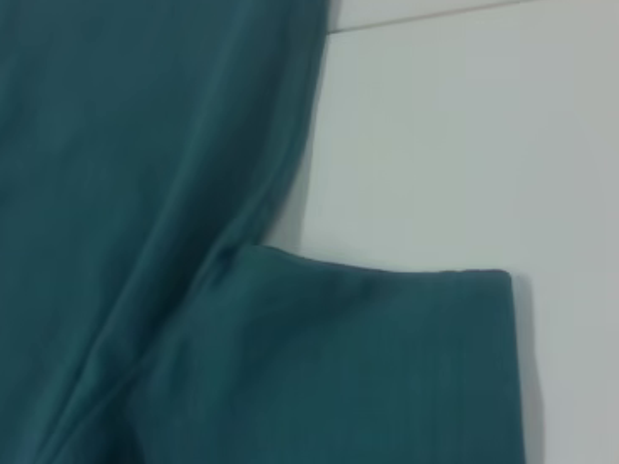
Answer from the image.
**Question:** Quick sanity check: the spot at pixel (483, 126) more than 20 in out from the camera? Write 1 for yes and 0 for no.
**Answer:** 0

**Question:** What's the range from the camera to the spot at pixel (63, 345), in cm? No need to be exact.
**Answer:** 29 cm

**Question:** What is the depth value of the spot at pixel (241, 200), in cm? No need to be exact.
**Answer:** 31 cm

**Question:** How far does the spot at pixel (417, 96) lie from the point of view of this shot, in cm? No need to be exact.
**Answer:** 32 cm

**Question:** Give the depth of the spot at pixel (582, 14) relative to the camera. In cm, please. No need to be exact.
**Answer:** 33 cm

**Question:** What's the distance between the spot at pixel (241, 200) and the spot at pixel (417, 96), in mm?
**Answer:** 65 mm

